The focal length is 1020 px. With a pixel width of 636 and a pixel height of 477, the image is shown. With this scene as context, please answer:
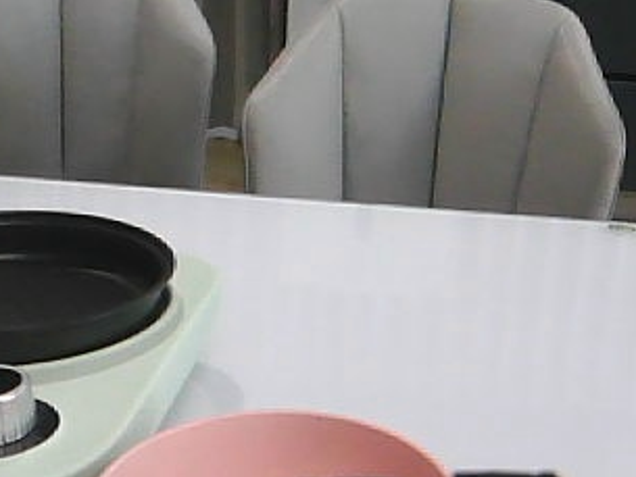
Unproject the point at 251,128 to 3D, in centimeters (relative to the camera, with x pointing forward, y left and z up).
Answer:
(128.0, 8.1, 13.6)

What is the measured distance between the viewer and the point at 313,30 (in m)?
1.333

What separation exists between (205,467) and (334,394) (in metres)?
0.169

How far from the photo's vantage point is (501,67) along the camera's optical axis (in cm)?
131.5

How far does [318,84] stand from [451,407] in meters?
0.815

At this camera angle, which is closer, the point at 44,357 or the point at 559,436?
the point at 44,357

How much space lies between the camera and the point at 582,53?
127.4 centimetres

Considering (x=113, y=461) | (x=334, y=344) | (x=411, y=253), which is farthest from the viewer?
(x=411, y=253)

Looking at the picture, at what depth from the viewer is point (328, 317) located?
676mm

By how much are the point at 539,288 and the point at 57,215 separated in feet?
1.126

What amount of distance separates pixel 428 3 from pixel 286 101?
0.239 metres

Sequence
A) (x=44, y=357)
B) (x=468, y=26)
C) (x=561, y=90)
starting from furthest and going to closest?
(x=468, y=26) > (x=561, y=90) > (x=44, y=357)

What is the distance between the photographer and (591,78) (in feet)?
4.091

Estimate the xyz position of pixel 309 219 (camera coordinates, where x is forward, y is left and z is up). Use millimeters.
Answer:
(869, 7, 16)

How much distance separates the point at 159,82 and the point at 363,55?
50.7 centimetres

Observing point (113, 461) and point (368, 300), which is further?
point (368, 300)

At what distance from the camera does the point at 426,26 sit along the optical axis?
4.450 feet

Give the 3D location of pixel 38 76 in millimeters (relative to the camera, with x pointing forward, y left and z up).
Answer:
(1776, 462, 270)

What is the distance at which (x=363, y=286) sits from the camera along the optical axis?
2.398 feet

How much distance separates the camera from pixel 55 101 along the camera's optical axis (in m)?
1.795

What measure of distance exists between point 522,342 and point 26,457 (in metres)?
0.357

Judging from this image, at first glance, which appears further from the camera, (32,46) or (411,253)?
(32,46)

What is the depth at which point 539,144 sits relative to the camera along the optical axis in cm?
127.8
